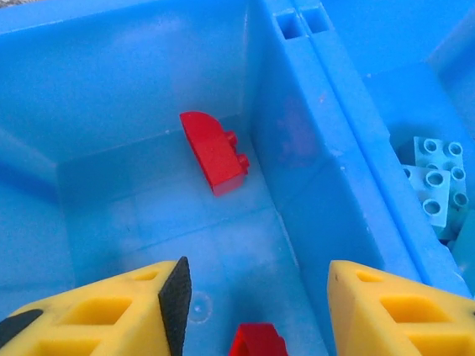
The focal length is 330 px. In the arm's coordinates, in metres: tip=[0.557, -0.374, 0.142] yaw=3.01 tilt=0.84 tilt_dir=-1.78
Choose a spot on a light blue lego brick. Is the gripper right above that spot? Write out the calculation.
Light blue lego brick: pixel (430, 183)
Where the gripper would land: (240, 284)
Error right in the image ≈ 0.099 m
Error up in the image ≈ 0.050 m
Image right, in the arm's axes = (cos(yaw), sin(yaw)) = (cos(3.01), sin(3.01)) = (-0.991, 0.131)
Image up, in the arm's axes = (-sin(yaw), cos(yaw)) = (-0.131, -0.991)
Move = error right × image right + error up × image up = 0.099 × (-0.991, 0.131) + 0.050 × (-0.131, -0.991) = (-0.105, -0.037) m
New position = tip + move = (0.557, -0.374) + (-0.105, -0.037) = (0.452, -0.411) m
Length of the move = √((-0.105)² + (-0.037)²) = 0.111 m
Lined up (within 0.02 m)? 0.111 ≥ 0.02, so no
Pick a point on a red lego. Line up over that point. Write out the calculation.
Red lego: pixel (213, 145)
Where the gripper would land: (240, 284)
Error right in the image ≈ -0.019 m
Error up in the image ≈ 0.073 m
Image right, in the arm's axes = (cos(yaw), sin(yaw)) = (cos(3.01), sin(3.01)) = (-0.991, 0.131)
Image up, in the arm's axes = (-sin(yaw), cos(yaw)) = (-0.131, -0.991)
Move = error right × image right + error up × image up = -0.019 × (-0.991, 0.131) + 0.073 × (-0.131, -0.991) = (0.009, -0.075) m
New position = tip + move = (0.557, -0.374) + (0.009, -0.075) = (0.566, -0.449) m
Length of the move = √(0.009² + (-0.075)²) = 0.076 m
Lined up before the move (within 0.02 m)? 0.076 ≥ 0.02, so no
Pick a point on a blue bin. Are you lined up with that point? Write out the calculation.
Blue bin: pixel (95, 192)
Where the gripper would land: (240, 284)
Error right in the image ≈ -0.092 m
Error up in the image ≈ 0.051 m
Image right, in the arm's axes = (cos(yaw), sin(yaw)) = (cos(3.01), sin(3.01)) = (-0.991, 0.131)
Image up, in the arm's axes = (-sin(yaw), cos(yaw)) = (-0.131, -0.991)
Move = error right × image right + error up × image up = -0.092 × (-0.991, 0.131) + 0.051 × (-0.131, -0.991) = (0.084, -0.063) m
New position = tip + move = (0.557, -0.374) + (0.084, -0.063) = (0.641, -0.437) m
Length of the move = √(0.084² + (-0.063)²) = 0.105 m
Lined up (within 0.02 m)? 0.105 ≥ 0.02, so no
